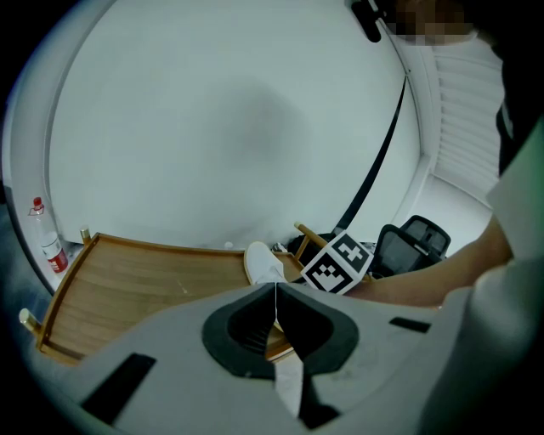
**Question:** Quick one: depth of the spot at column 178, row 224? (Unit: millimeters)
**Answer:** 426

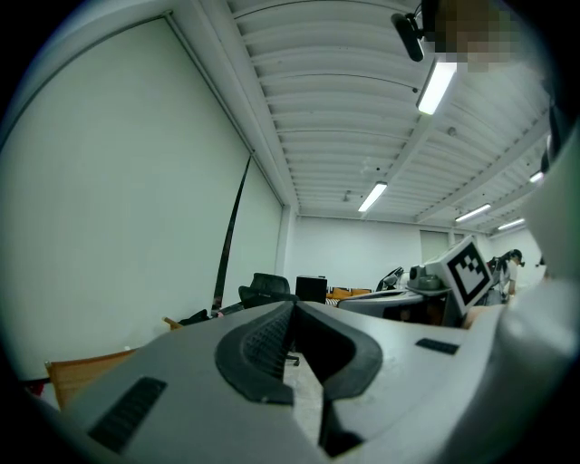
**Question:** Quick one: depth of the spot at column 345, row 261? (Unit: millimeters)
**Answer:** 3643

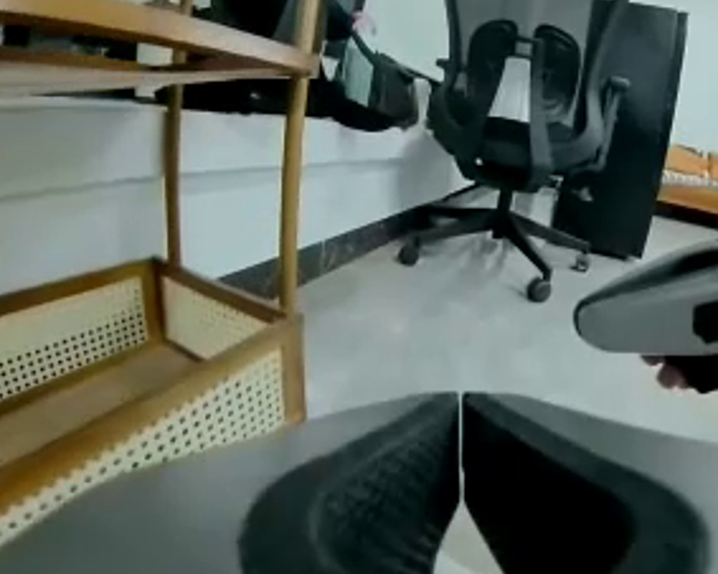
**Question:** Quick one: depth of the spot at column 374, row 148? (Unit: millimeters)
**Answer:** 1001

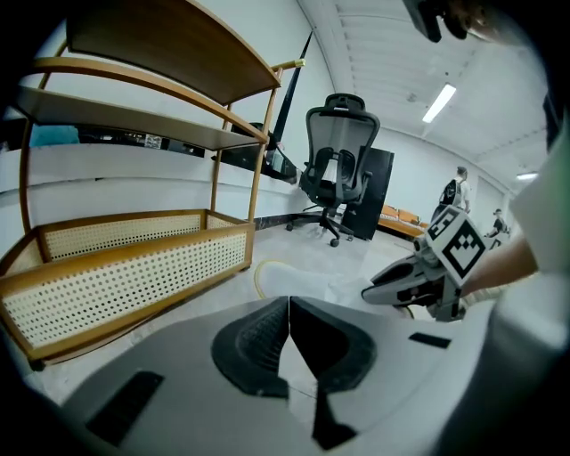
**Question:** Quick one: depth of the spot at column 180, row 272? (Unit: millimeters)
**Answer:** 237

